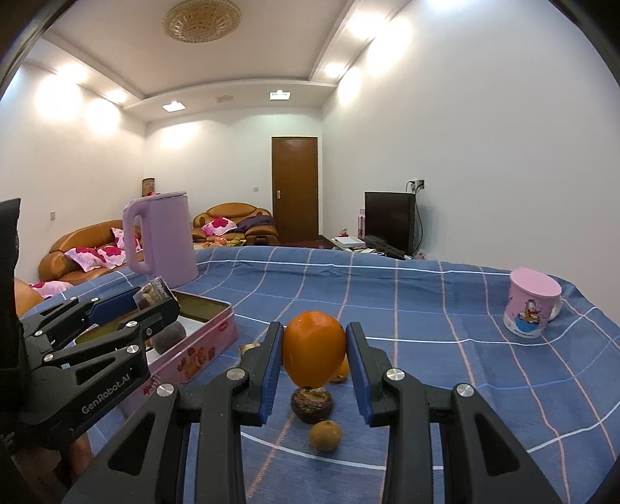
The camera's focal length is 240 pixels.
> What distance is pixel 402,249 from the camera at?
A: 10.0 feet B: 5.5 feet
B
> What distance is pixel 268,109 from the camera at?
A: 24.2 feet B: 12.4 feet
B
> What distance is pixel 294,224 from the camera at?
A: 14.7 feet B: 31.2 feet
A
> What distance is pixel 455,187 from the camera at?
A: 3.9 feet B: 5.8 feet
A
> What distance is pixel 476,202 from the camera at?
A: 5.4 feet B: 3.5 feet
B
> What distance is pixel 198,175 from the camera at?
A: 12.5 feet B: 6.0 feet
A
